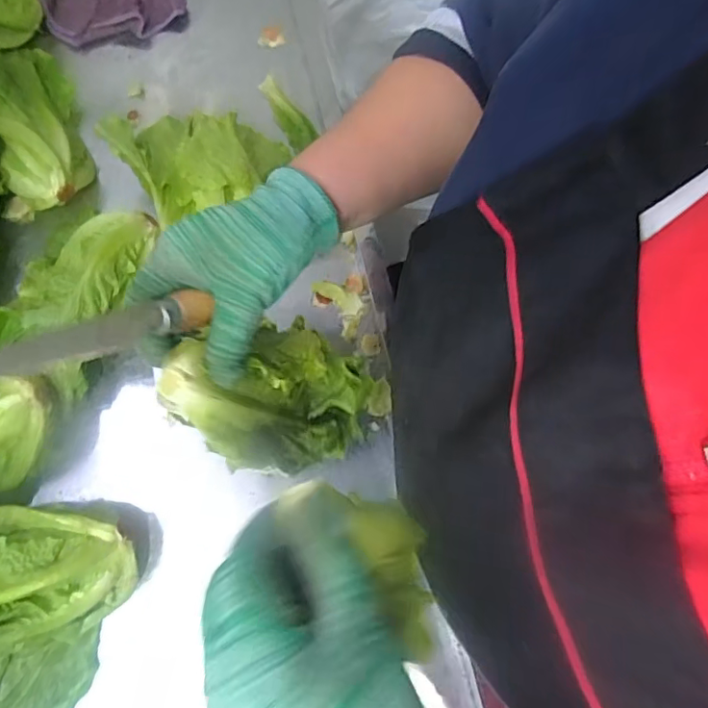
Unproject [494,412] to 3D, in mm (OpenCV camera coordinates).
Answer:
(59, 24, 245)

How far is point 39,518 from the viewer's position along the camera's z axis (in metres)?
0.374

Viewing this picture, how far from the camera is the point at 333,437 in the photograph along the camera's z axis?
1.237 feet

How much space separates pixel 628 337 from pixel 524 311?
0.042 m

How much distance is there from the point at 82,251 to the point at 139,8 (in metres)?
0.293

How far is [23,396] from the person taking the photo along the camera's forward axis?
38.4 centimetres

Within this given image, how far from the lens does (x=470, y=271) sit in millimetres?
262

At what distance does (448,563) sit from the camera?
0.266m

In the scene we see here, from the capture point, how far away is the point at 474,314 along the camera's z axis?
10.20 inches

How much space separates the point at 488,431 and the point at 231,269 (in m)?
0.146

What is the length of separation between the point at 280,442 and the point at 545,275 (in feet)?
0.631

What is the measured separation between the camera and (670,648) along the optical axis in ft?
0.631

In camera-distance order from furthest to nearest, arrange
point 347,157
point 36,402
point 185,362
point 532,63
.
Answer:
1. point 36,402
2. point 347,157
3. point 185,362
4. point 532,63

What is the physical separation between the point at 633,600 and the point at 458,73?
0.886 feet

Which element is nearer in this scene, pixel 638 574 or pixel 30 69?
pixel 638 574

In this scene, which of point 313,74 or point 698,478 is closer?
point 698,478

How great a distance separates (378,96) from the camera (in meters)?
0.309

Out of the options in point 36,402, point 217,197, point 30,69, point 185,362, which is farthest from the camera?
point 30,69

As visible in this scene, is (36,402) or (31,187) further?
(31,187)

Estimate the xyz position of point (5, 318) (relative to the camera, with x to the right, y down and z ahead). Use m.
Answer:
(-0.268, -0.027, 0.394)

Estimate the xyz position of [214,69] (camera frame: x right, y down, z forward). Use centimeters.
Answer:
(-14.7, -29.6, 54.9)

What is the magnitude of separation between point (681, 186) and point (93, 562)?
0.400 meters

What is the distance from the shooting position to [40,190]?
1.490 feet
